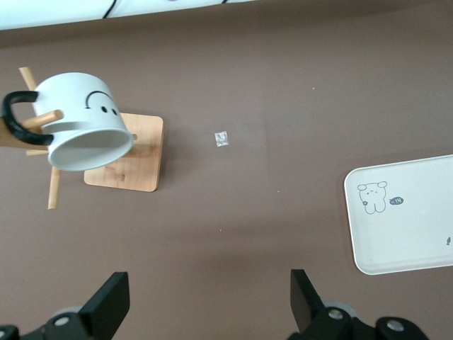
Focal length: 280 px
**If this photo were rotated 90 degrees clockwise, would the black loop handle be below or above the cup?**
above

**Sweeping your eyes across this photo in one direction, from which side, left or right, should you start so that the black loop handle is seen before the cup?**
left

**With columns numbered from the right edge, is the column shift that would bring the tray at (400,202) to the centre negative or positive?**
positive

